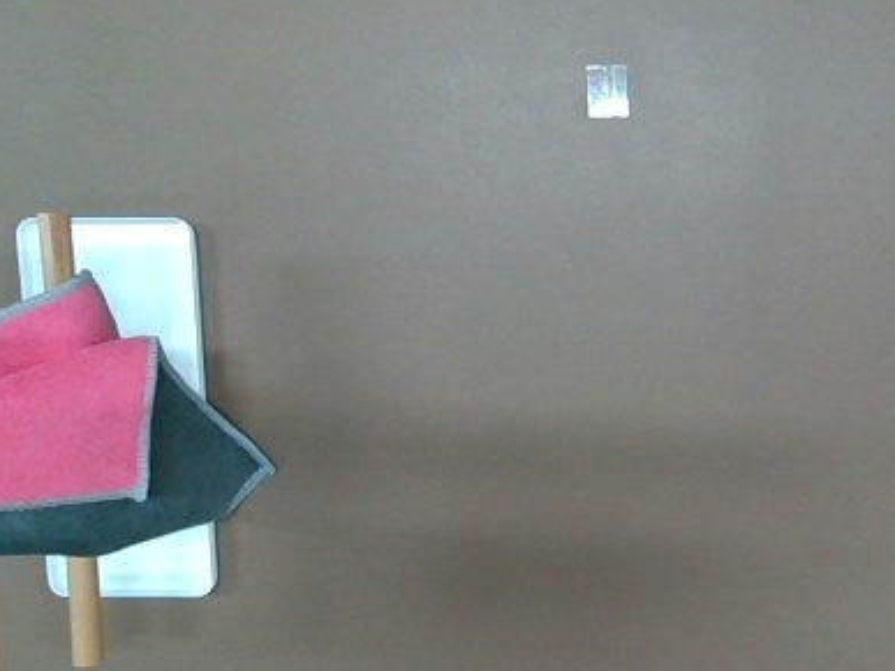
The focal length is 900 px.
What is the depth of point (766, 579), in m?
0.582
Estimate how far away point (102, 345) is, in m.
0.460
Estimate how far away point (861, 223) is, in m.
0.550
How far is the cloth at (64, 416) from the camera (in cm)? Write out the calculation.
Actual span ~ 13.8 cm
Opposite edges: (16, 303), (121, 547)
Span in pixels = sqrt((121 - 16)**2 + (547 - 303)**2) = 266 px
Depth = focal length * actual span / span in pixels = 900 * 13.8 / 266 = 46.7 cm
